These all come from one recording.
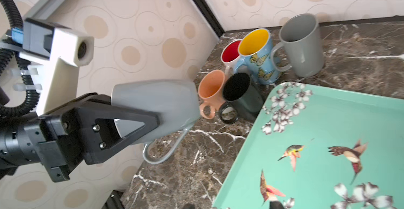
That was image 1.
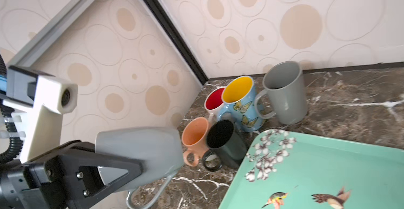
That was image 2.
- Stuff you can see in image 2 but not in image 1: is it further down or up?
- up
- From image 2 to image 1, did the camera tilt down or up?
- down
